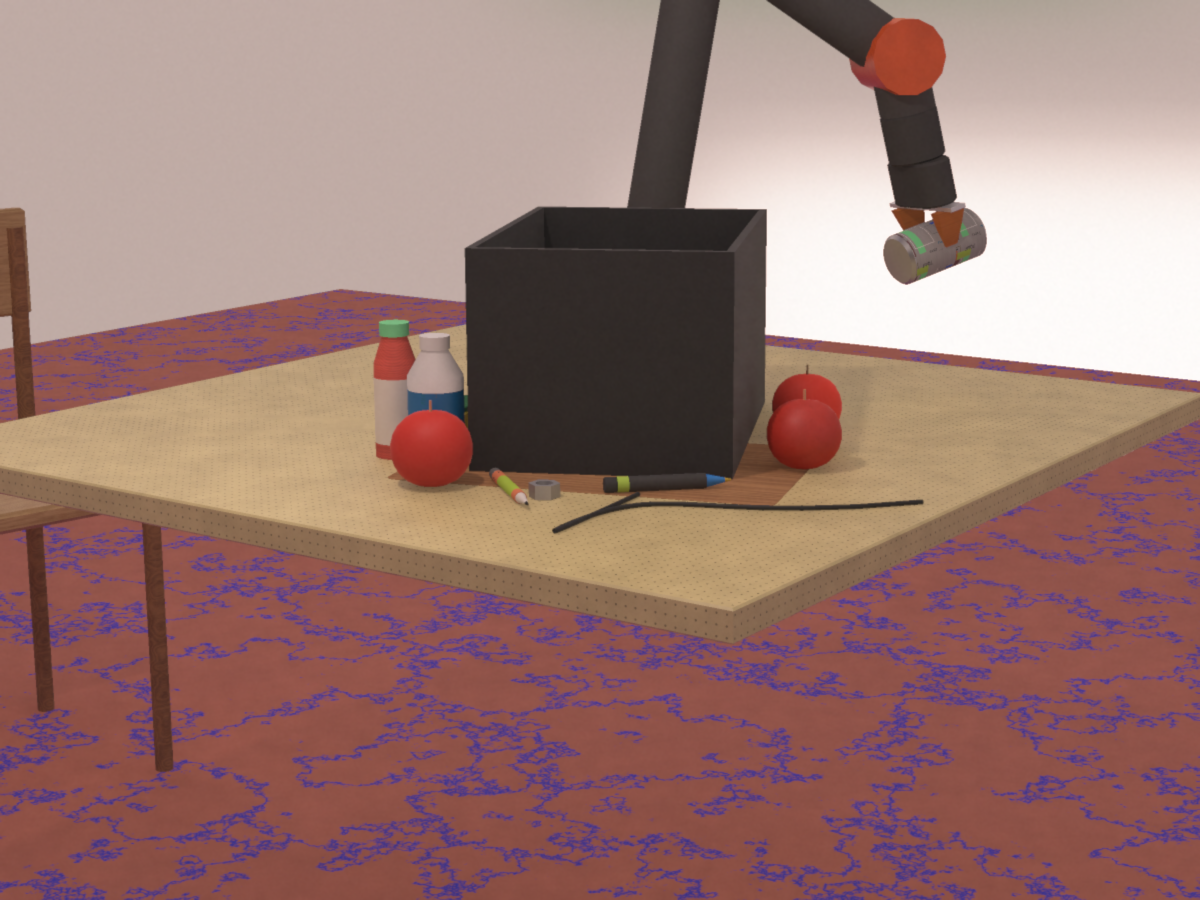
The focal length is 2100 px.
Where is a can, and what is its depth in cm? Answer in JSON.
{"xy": [930, 251], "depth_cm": 262.1}
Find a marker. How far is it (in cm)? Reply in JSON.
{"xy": [660, 482], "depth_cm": 197.0}
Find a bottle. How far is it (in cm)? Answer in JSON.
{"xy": [391, 382], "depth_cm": 209.5}
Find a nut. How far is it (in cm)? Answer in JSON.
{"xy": [544, 489], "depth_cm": 194.3}
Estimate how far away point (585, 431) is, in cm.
203.4
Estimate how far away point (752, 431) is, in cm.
223.2
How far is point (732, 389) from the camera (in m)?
2.00
